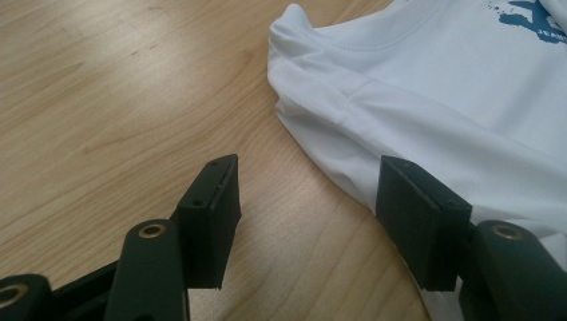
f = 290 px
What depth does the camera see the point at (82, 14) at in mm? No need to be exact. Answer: about 185mm
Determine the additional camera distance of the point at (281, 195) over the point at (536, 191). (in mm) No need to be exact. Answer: about 38mm
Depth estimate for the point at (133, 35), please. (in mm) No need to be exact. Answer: about 174mm
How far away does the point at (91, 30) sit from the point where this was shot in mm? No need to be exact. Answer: about 177mm
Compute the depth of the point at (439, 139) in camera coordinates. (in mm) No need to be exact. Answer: about 107mm
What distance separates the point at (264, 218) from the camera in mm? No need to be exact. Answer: about 117mm
